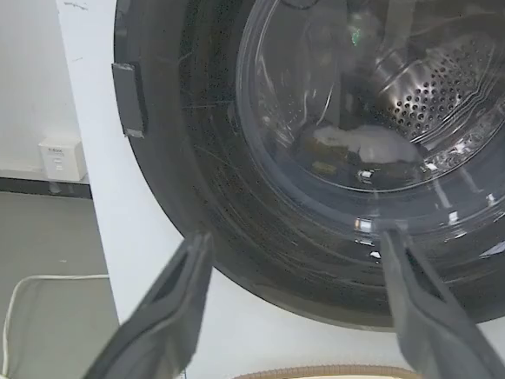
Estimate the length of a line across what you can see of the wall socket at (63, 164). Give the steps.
Physical size ≈ 11.6 cm
Endpoints: (58, 136), (67, 182)
Size in pixels = sqrt((67 - 58)^2 + (182 - 136)^2) = 47 px
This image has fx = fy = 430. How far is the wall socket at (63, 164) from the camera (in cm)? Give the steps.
Distance from the camera = focal length * physical size / size in pixels = 430 * 11.6 / 47 = 106.1 cm
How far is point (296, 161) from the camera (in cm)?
44.8
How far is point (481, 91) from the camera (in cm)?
40.6
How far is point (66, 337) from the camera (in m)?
0.730
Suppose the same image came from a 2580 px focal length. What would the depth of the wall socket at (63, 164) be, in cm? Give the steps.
Distance from the camera = focal length * physical size / size in pixels = 2580 * 11.6 / 47 = 636.8 cm
